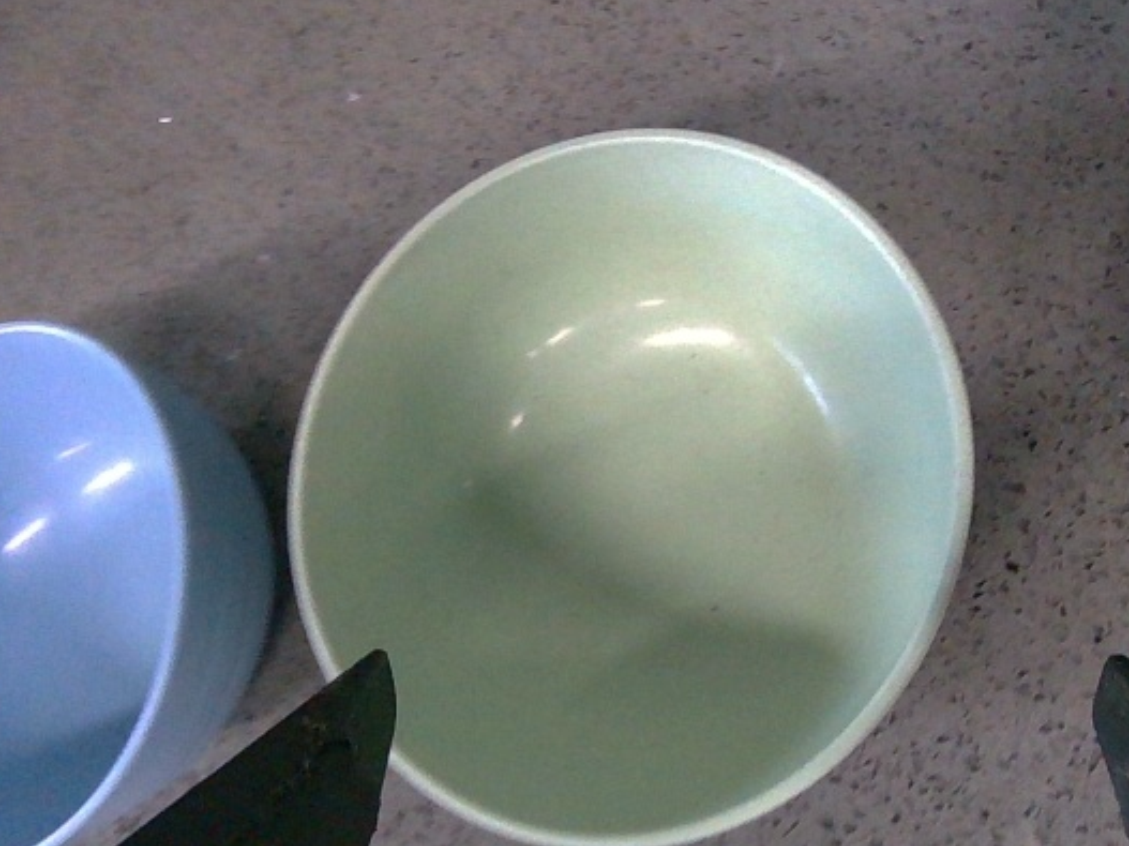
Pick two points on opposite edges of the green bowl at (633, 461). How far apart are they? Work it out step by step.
True size ≈ 12.9 cm
Opposite edges: (430, 215), (835, 763)
Apparent size = √((835 − 430)² + (763 − 215)²) = 681 px
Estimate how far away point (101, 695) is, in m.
0.25
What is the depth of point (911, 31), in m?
0.21
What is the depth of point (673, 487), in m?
0.21
